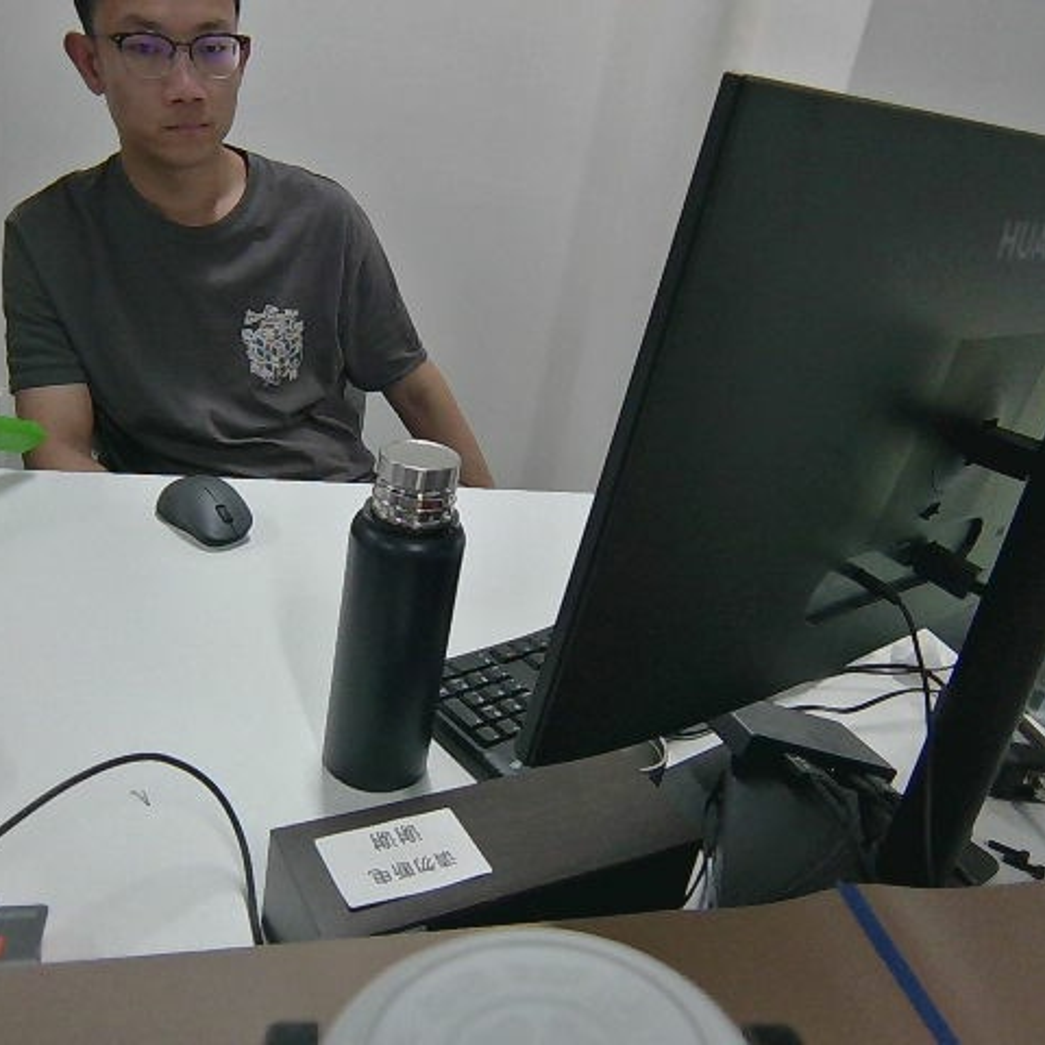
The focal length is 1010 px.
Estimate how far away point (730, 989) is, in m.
0.423
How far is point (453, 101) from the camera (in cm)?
212.5
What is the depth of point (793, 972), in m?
0.436
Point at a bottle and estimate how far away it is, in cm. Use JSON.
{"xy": [408, 534], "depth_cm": 58.4}
